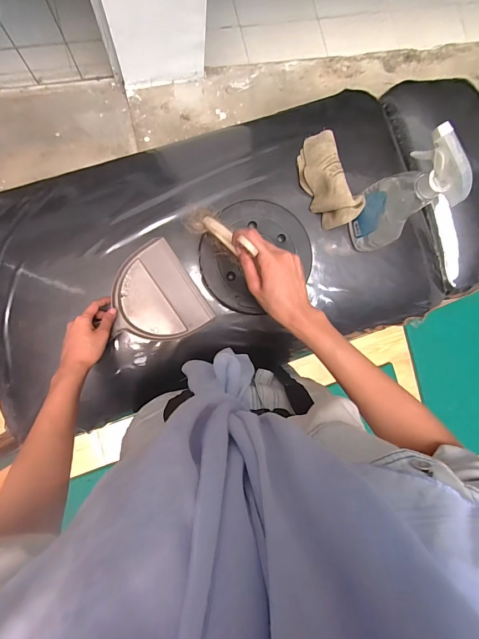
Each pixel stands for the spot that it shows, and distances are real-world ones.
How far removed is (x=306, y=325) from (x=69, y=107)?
1.273 meters

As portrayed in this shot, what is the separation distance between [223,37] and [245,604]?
1932 mm

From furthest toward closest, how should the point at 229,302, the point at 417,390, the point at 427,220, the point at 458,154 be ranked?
1. the point at 417,390
2. the point at 427,220
3. the point at 229,302
4. the point at 458,154

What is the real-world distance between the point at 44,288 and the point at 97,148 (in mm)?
842

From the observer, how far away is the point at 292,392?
39.2cm

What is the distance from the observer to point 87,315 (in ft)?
1.591

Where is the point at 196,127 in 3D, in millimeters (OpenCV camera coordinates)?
(-154, -684, 1180)

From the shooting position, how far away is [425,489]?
0.154m

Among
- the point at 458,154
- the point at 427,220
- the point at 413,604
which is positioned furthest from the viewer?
the point at 427,220

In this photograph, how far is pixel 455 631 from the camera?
0.112 meters

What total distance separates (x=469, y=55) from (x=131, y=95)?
4.321 feet

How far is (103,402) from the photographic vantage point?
22.84 inches

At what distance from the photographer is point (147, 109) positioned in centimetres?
115.3

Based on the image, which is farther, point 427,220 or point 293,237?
point 427,220

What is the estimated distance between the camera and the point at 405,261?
622 mm

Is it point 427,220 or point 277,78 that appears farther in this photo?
point 277,78

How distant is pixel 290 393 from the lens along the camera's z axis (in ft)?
1.289

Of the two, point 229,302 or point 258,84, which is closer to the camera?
point 229,302

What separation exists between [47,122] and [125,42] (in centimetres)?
37.6

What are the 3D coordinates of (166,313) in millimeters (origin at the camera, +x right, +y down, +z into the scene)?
(-122, -11, 555)

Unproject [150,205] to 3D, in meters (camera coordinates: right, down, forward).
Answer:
(-0.151, -0.193, 0.559)

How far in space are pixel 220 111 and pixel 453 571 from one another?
136.3 cm

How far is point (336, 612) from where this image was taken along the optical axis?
0.117 meters
